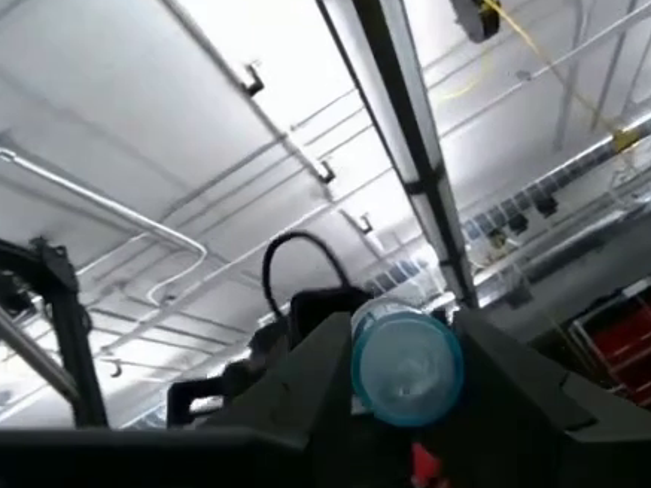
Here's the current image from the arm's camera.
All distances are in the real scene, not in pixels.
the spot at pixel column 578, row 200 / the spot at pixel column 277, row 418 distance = 506 cm
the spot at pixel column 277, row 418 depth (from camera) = 6 cm
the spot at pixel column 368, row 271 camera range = 416 cm
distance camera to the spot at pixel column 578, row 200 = 448 cm
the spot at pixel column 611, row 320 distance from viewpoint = 407 cm
